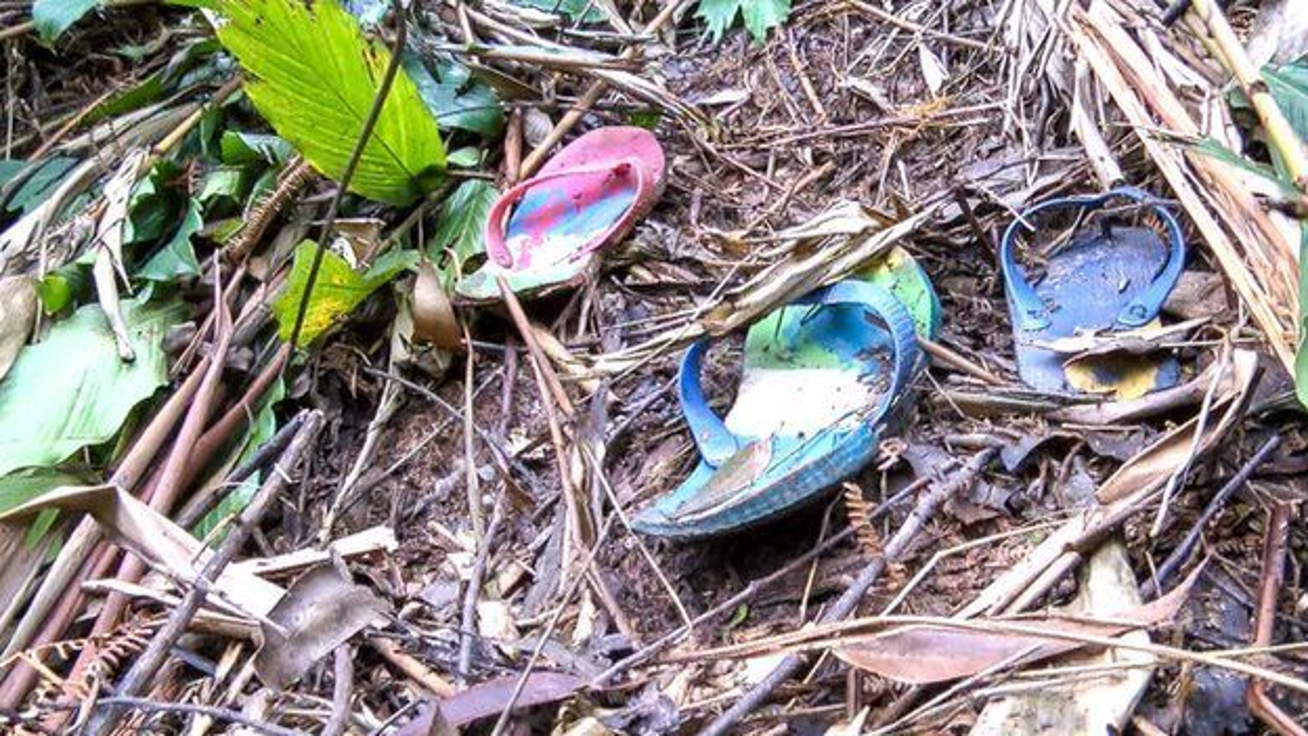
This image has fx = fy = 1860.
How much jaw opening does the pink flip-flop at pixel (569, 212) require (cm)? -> ~6.5 cm.
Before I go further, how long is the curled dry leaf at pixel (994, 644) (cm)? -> ~16.4 cm.
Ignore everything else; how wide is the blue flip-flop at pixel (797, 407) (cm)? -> ~11.2 cm.
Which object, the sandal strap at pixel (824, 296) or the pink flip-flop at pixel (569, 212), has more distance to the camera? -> The pink flip-flop.
